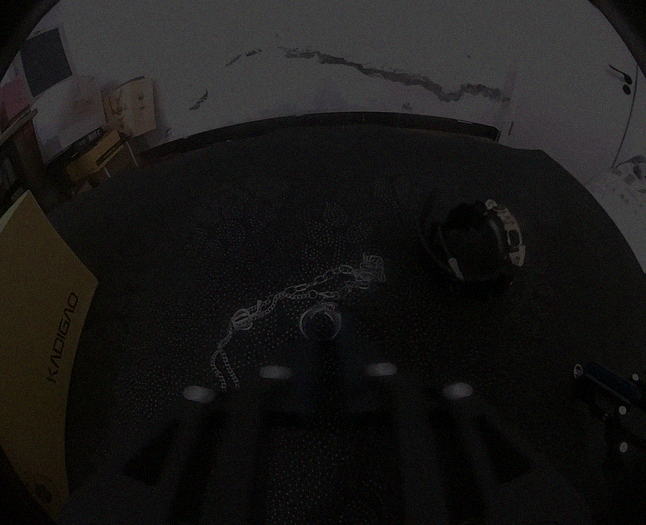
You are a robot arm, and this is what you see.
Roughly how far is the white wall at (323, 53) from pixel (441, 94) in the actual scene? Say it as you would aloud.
seven hundred sixty-four millimetres
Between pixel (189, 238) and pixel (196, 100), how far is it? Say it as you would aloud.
one thousand four hundred nine millimetres
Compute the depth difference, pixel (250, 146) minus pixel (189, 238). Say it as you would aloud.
ninety-four millimetres
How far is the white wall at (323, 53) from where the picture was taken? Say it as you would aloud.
nine hundred sixty-nine millimetres
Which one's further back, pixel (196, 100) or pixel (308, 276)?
pixel (196, 100)
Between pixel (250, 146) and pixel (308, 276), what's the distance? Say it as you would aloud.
two hundred seven millimetres
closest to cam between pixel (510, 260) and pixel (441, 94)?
pixel (510, 260)
